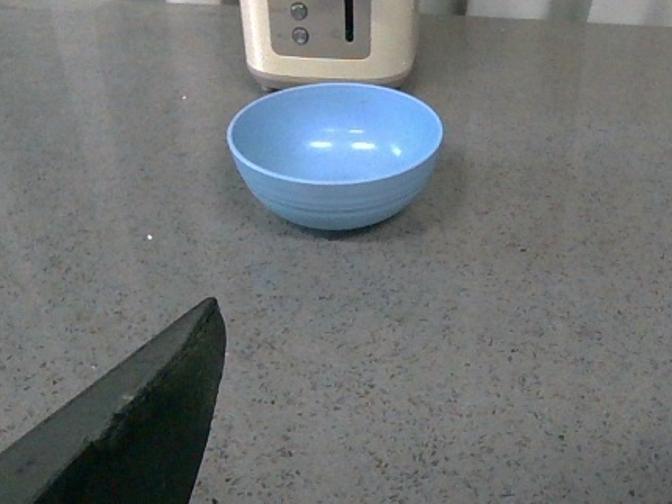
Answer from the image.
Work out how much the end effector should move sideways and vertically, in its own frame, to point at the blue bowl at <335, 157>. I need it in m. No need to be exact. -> Left 0.07 meters and down 0.13 meters
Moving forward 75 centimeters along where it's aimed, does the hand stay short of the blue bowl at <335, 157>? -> No
